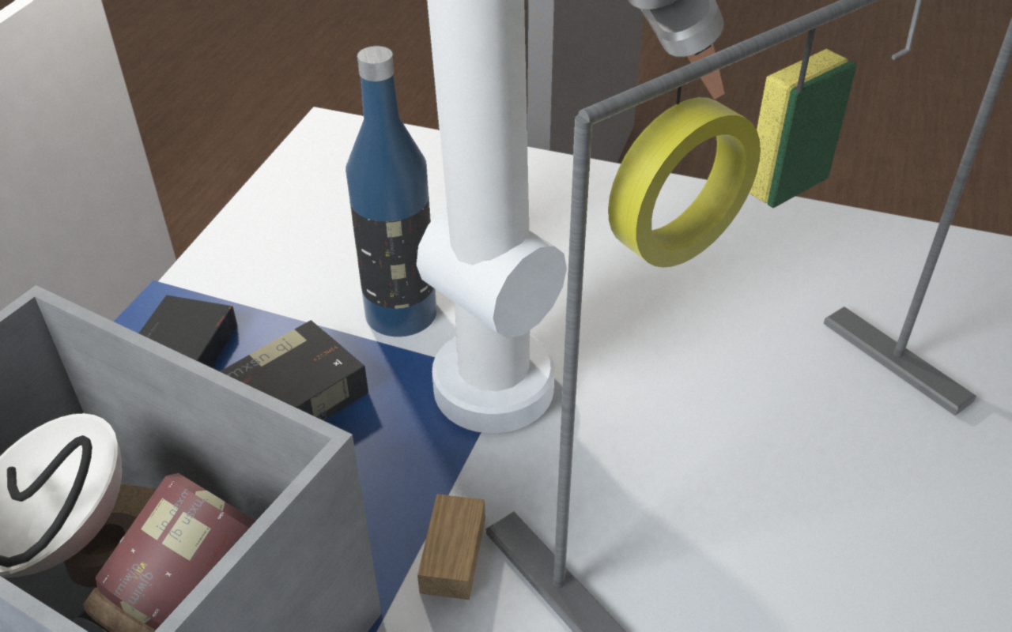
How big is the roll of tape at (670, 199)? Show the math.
True size ≈ 9.6 cm
Edges: (635, 253), (731, 110)
Apparent size = √((731 - 635)² + (253 - 110)²) = 172 px
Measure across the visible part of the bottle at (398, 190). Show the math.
True size ≈ 7.3 cm
Edges: (349, 194), (428, 188)
Apparent size = √((428 - 349)² + (194 - 188)²) = 79 px
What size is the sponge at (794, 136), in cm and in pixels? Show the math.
True size ≈ 10.2 cm
Edges: (778, 204), (816, 53)
Apparent size = √((816 - 778)² + (204 - 53)²) = 156 px
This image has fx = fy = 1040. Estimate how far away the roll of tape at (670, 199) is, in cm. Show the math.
Depth = focal length · true size / apparent size = 1040 · 9.6 / 172 = 58.0 cm
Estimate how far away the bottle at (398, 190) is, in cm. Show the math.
Depth = focal length · true size / apparent size = 1040 · 7.3 / 79 = 96.1 cm
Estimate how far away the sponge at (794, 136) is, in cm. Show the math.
Depth = focal length · true size / apparent size = 1040 · 10.2 / 156 = 68.0 cm
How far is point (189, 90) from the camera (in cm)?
320.1
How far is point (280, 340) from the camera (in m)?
1.008
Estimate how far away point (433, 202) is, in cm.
123.6
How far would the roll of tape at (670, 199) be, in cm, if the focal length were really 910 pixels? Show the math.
Depth = focal length · true size / apparent size = 910 · 9.6 / 172 = 50.8 cm
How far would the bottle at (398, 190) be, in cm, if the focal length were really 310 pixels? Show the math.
Depth = focal length · true size / apparent size = 310 · 7.3 / 79 = 28.6 cm
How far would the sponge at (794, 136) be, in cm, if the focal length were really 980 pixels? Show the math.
Depth = focal length · true size / apparent size = 980 · 10.2 / 156 = 64.1 cm
